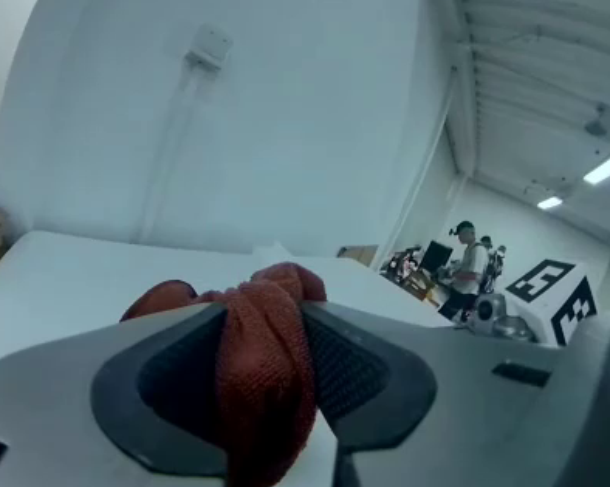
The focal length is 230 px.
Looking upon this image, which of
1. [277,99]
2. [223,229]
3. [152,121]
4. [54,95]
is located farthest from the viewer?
[223,229]

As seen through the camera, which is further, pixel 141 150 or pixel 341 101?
pixel 341 101

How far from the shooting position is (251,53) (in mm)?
448

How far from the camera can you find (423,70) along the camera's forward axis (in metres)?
1.185

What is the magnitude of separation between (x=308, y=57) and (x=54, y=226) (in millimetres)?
822

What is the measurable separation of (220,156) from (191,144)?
0.302 ft

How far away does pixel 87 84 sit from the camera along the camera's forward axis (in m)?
0.246

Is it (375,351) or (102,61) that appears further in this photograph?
(102,61)

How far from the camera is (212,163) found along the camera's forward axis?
0.546 m

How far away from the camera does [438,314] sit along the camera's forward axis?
87.2 cm

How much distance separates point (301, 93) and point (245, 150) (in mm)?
262

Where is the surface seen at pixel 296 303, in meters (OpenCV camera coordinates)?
(-0.003, 0.027, 0.106)

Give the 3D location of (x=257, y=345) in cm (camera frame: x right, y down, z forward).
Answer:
(-1.8, 4.1, 9.2)

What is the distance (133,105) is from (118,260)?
33.2 cm

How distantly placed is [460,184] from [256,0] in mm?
5629

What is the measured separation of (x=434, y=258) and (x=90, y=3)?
15.465 feet

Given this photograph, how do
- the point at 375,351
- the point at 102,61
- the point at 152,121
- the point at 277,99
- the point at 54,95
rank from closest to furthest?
the point at 375,351
the point at 54,95
the point at 102,61
the point at 152,121
the point at 277,99

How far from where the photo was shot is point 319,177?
91.4 cm

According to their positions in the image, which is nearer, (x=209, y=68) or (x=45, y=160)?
(x=45, y=160)

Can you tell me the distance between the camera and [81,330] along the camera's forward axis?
24.2 cm

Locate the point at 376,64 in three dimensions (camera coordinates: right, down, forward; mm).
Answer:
(349, -751, 826)

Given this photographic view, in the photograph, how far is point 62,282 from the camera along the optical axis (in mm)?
272

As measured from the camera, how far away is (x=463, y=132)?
9.332 ft
